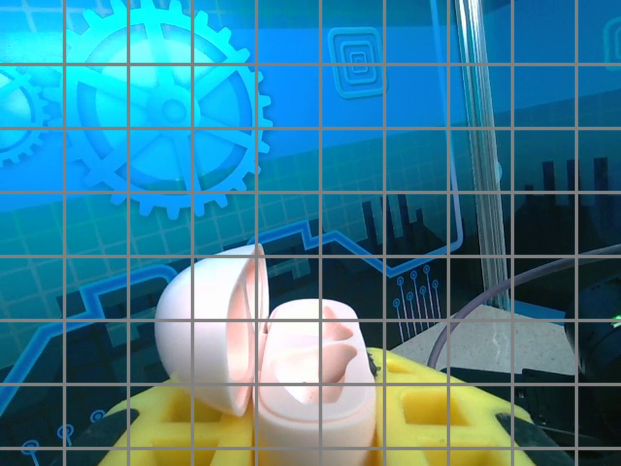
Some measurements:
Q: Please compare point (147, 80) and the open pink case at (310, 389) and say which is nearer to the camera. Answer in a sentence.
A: Of point (147, 80) and the open pink case at (310, 389), nearest the camera position is the open pink case at (310, 389).
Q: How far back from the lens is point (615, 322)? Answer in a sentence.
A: Point (615, 322) is at a depth of 176 mm.
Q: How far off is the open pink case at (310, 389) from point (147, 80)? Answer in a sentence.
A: The distance from point (147, 80) to the open pink case at (310, 389) is 528 mm.
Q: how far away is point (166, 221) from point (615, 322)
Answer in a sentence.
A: The segment joining point (615, 322) and point (166, 221) has a length of 487 mm.
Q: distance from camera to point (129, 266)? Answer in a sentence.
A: Measured from the camera, point (129, 266) is 497 mm away.
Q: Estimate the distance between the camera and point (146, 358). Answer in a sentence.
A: Point (146, 358) appears at a camera distance of 513 mm.
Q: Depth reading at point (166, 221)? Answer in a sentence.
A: The photo places point (166, 221) at a depth of 518 mm.
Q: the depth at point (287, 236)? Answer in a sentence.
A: Looking through the camera, point (287, 236) is about 612 mm away.
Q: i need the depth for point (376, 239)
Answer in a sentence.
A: Looking through the camera, point (376, 239) is about 705 mm away.
